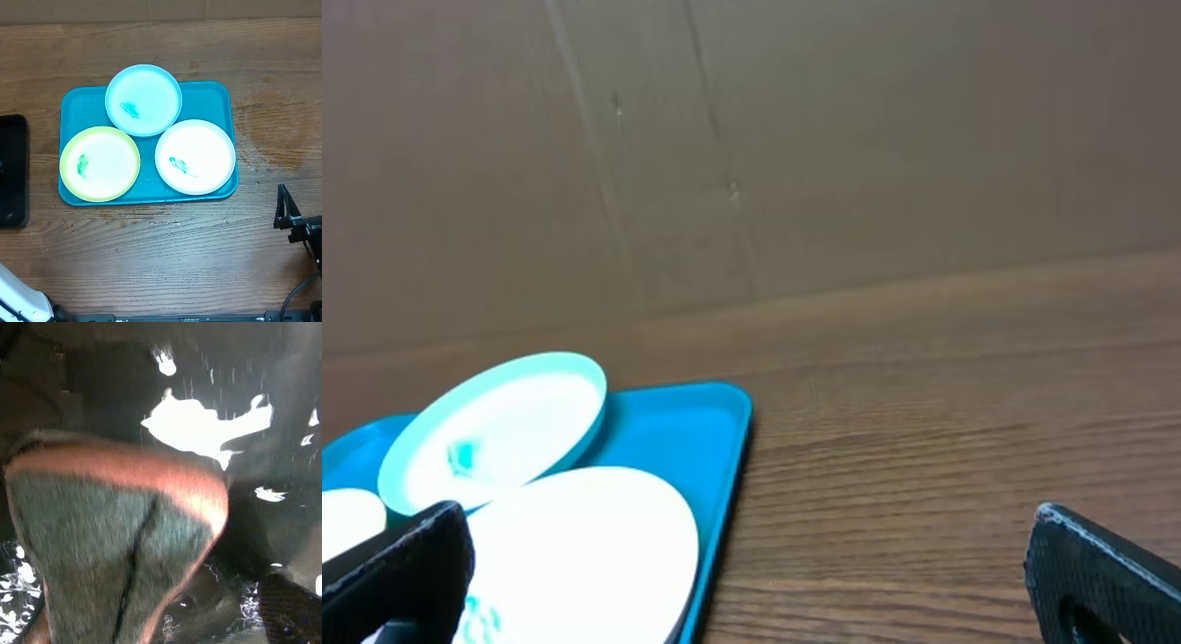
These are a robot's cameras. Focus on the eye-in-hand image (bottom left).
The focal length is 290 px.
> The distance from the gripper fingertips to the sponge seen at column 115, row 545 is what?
I'd put it at 0.024 m.
